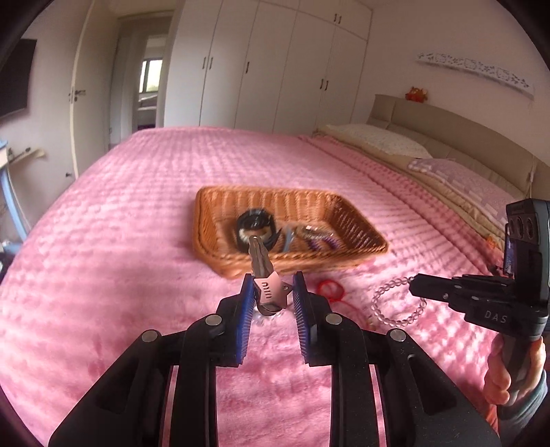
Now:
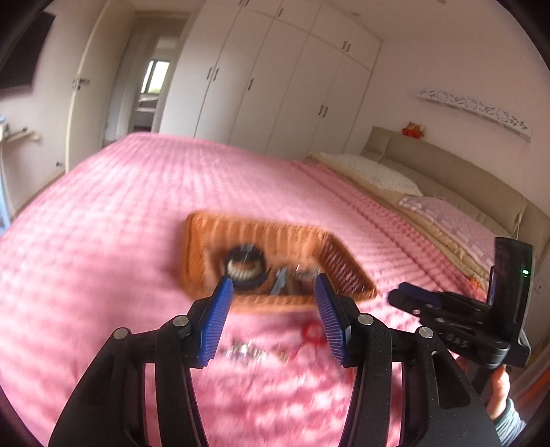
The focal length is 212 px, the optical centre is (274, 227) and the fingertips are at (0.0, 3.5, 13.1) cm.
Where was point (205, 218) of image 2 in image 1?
[215, 192]
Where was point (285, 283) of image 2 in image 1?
[294, 241]
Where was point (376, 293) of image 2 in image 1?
[390, 251]
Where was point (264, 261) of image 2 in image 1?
[274, 225]
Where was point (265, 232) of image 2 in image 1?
[273, 200]
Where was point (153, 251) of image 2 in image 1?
[168, 229]
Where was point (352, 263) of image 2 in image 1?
[363, 224]
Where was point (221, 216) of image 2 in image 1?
[230, 189]
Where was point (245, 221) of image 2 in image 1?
[253, 191]
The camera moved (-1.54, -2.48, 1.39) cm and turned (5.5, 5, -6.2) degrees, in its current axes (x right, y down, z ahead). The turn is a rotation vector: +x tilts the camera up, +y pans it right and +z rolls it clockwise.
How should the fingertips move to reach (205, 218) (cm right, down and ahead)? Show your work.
Same point in image 1: (215, 192)
Lens distortion: too large to triangulate
Depth ≈ 33.5 cm
Right of the camera ≈ -11.4 cm
Down from the camera ≈ -1.6 cm
Offset = (right, down, depth) - fingertips = (-11.4, -1.6, 33.5) - (0.0, 3.5, 13.1) = (-11.4, -5.1, 20.4) cm
If I closed now, would that point be between the fingertips? no
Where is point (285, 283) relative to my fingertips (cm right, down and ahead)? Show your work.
Same point in image 1: (294, 241)
Lens distortion: too large to triangulate
Depth ≈ 31.5 cm
Right of the camera ≈ 1.6 cm
Down from the camera ≈ 8.6 cm
Offset = (right, down, depth) - fingertips = (1.6, 8.6, 31.5) - (0.0, 3.5, 13.1) = (1.6, 5.1, 18.4) cm
If I closed now, would that point be between the fingertips? no
